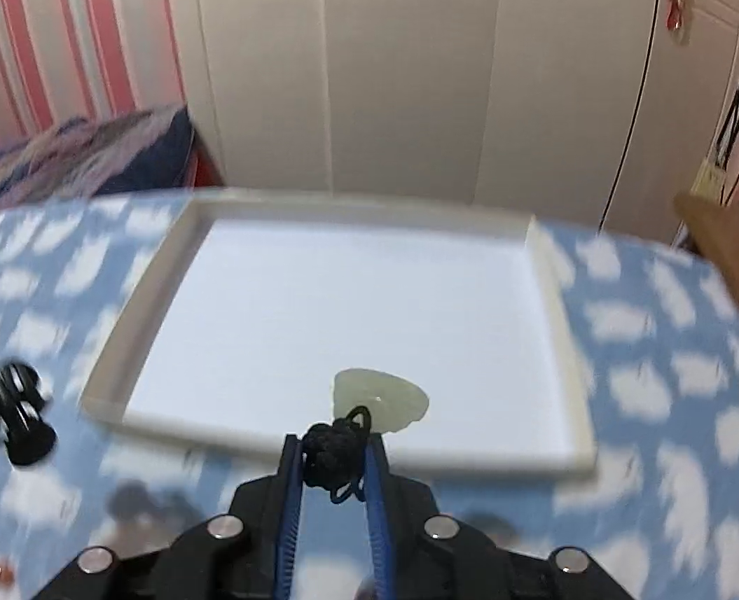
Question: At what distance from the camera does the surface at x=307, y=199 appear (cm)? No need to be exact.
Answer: It's roughly 39 centimeters from the lens.

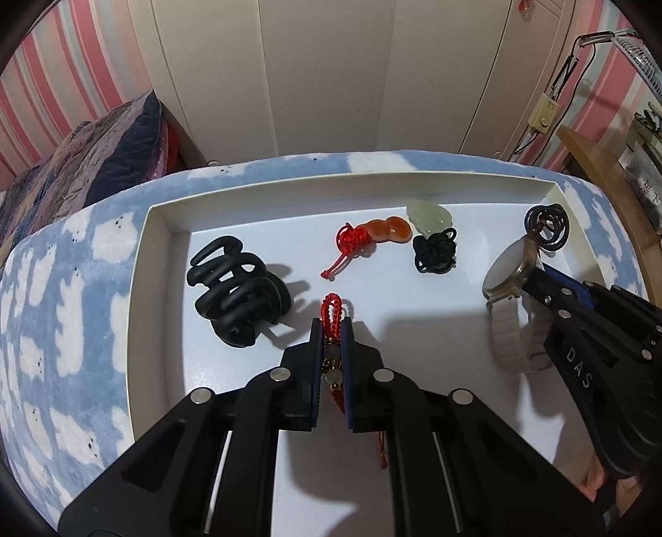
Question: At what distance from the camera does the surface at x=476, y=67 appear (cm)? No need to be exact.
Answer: It's roughly 61 centimeters from the lens.

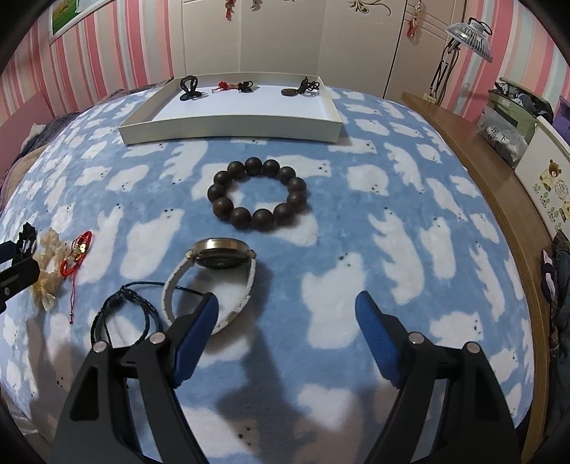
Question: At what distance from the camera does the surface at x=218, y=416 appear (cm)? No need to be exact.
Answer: It's roughly 10 centimeters from the lens.

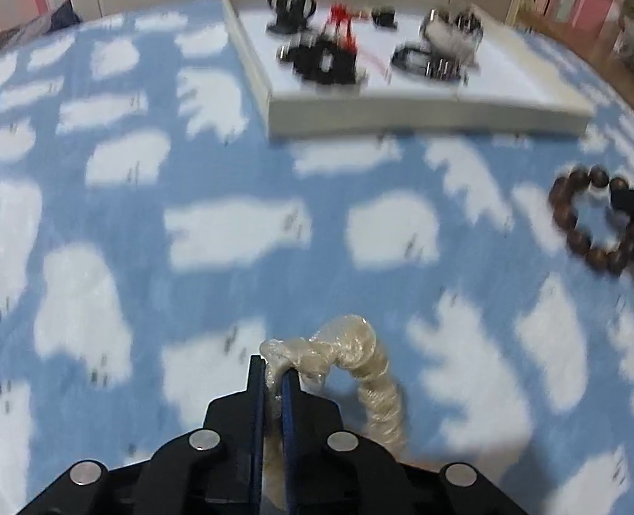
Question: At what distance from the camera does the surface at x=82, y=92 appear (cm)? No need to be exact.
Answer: It's roughly 25 centimeters from the lens.

